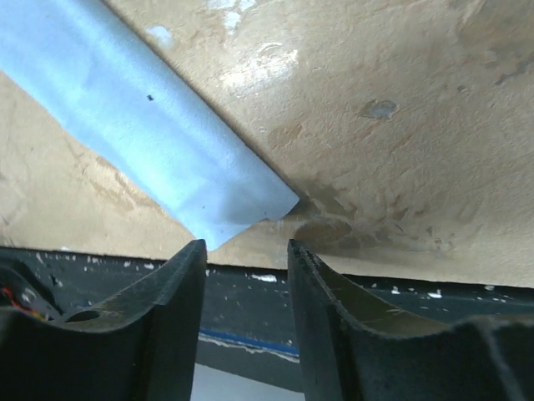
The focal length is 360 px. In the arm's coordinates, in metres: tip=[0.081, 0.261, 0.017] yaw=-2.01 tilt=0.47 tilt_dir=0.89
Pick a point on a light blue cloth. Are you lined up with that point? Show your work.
Light blue cloth: pixel (61, 45)
Going straight down, the gripper lands at: (261, 242)
Error right in the picture ≈ -0.074 m
Error up in the picture ≈ 0.077 m
Picture right, in the arm's axes = (cos(yaw), sin(yaw)) = (cos(-2.01), sin(-2.01)) = (-0.425, -0.905)
Picture up, in the arm's axes = (-sin(yaw), cos(yaw)) = (0.905, -0.425)
Move = error right × picture right + error up × picture up = -0.074 × (-0.425, -0.905) + 0.077 × (0.905, -0.425) = (0.101, 0.034) m
New position = tip + move = (0.081, 0.261) + (0.101, 0.034) = (0.182, 0.295) m
Length of the move = √(0.101² + 0.034²) = 0.107 m
Lined up (within 0.02 m)? 0.107 ≥ 0.02, so no
